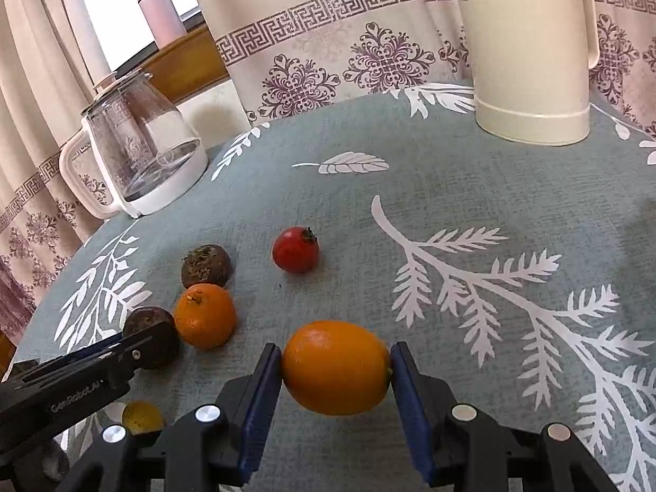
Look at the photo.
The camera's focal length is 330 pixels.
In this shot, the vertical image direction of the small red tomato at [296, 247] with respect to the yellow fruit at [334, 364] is up.
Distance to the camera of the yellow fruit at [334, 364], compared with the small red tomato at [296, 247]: closer.
